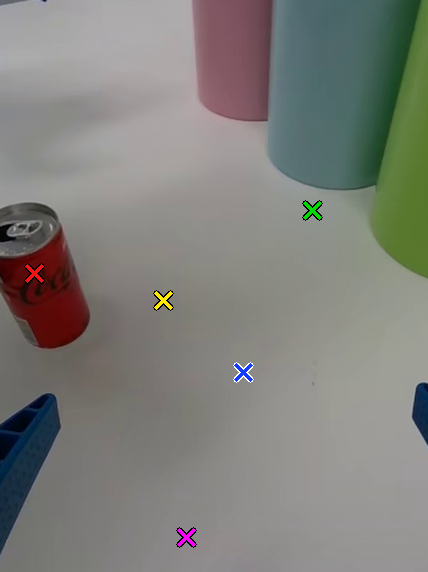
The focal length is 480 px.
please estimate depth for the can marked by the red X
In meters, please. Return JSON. {"result_m": 0.309}
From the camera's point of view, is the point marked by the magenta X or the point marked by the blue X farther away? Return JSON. {"result": "point marked by the blue X"}
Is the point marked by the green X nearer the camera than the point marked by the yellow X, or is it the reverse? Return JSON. {"result": "point marked by the yellow X"}
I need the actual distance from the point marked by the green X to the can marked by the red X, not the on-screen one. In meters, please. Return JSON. {"result_m": 0.277}
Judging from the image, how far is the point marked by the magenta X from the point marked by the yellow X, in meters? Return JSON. {"result_m": 0.180}
